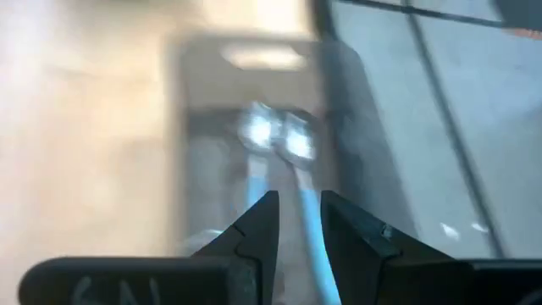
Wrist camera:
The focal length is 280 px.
lateral correction for the blue handle at (x=326, y=284) (centimeters) = 3.1 to the right
viewer distance to the blue handle at (x=326, y=284) (centimeters) = 21.1
